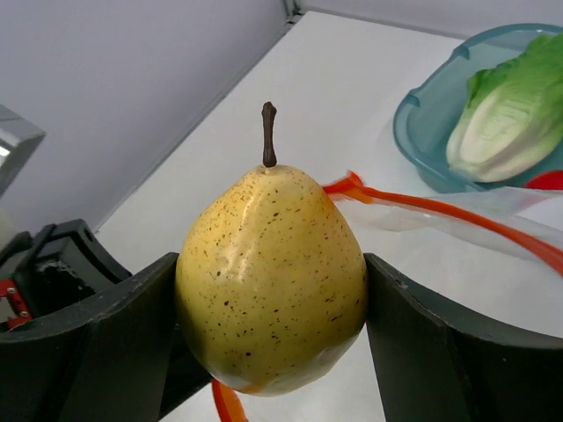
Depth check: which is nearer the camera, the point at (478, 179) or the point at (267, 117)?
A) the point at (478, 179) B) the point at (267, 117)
B
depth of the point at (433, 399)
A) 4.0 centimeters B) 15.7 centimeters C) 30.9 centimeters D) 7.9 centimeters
D
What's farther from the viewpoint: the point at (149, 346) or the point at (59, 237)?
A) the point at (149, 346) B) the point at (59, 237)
B
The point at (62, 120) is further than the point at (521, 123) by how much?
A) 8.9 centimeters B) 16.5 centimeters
B
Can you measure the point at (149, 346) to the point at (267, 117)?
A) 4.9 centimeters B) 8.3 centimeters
B
